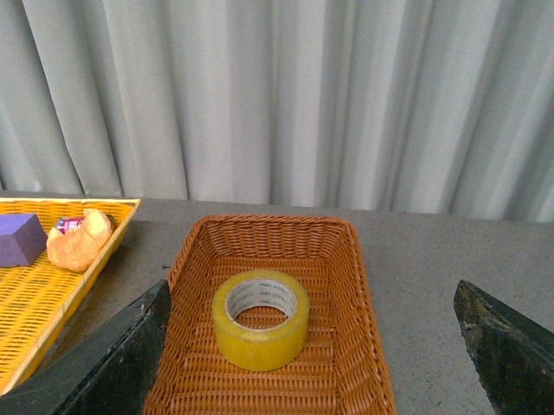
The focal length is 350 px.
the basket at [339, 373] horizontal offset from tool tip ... right 5.8 cm
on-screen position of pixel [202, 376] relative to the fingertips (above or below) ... below
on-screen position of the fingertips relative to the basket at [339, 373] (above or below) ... above
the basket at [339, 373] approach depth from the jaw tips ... 15.6 cm
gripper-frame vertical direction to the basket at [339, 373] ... down
